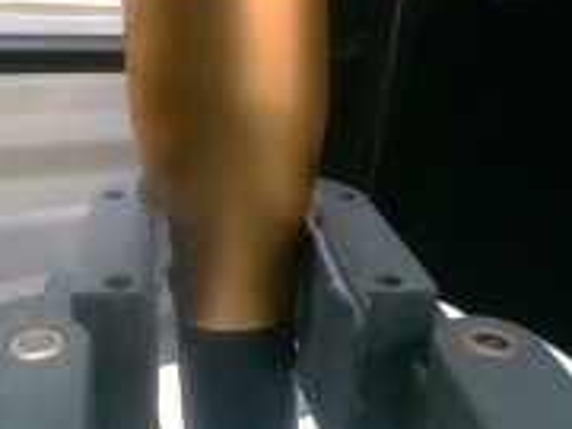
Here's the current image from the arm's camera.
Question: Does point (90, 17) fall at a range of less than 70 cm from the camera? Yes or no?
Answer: No.

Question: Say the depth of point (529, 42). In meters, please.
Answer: Around 1.389 m.

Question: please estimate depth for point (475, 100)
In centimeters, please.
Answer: Around 148.9 cm.

